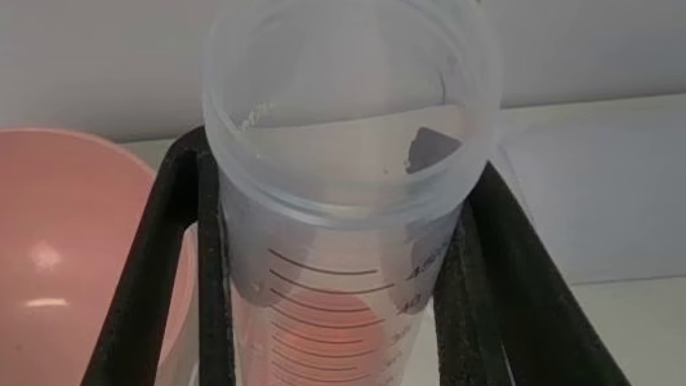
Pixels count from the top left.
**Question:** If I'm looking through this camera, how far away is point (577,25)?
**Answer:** Approx. 420 millimeters

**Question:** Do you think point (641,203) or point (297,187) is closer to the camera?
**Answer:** Point (297,187)

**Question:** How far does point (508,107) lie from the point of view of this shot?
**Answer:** Approx. 458 millimeters

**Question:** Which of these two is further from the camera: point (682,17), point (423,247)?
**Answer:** Point (682,17)

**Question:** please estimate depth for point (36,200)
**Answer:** Approx. 338 millimeters

